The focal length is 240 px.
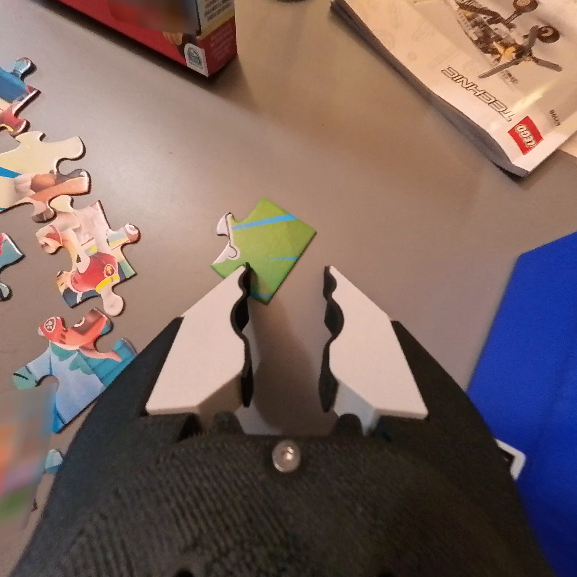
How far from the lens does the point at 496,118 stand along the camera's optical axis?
16.4cm

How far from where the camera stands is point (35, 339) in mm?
146

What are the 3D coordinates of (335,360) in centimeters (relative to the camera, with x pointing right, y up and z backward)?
(1.5, -2.2, -7.5)

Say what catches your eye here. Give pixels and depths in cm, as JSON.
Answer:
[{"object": "white instruction booklet", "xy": [453, 78], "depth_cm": 17.3}, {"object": "grey table", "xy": [359, 156], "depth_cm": 16.9}, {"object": "blue bin", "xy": [530, 343], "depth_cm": 12.0}]

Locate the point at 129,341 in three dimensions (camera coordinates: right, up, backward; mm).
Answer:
(-96, -32, -147)

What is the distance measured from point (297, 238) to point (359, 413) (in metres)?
0.115

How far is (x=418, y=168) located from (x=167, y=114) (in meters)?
0.181

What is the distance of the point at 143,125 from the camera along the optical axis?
0.556 feet

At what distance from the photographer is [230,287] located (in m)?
0.110

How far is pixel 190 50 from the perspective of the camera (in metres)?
0.157

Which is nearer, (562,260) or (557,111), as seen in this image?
(562,260)

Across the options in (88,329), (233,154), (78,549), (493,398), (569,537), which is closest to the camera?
(78,549)

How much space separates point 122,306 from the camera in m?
0.150

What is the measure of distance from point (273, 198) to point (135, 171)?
0.095 meters

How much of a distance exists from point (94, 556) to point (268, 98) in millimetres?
227

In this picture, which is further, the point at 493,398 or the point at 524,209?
the point at 524,209

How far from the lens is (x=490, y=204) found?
0.165 metres

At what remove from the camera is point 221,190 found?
16.3 centimetres
